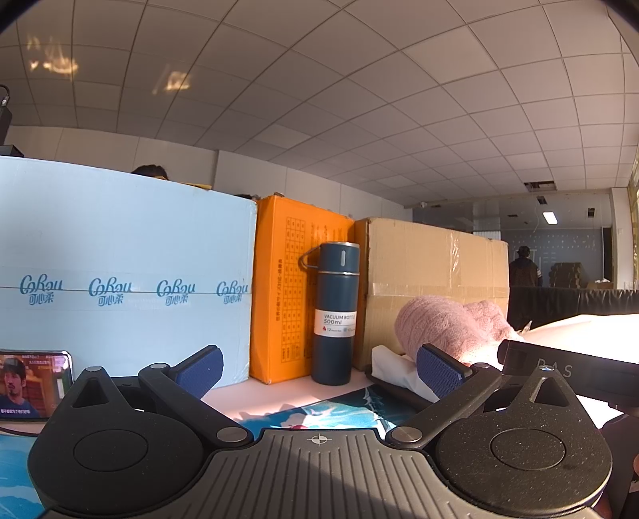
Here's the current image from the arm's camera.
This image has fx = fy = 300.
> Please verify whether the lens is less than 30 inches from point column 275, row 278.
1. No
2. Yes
2
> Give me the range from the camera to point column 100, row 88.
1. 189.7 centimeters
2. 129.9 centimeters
1
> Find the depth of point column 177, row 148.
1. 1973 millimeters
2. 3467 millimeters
2
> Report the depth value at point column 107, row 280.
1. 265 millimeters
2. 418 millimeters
1
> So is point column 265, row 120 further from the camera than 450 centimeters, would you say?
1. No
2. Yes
1
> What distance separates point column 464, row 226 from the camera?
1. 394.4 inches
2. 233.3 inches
2
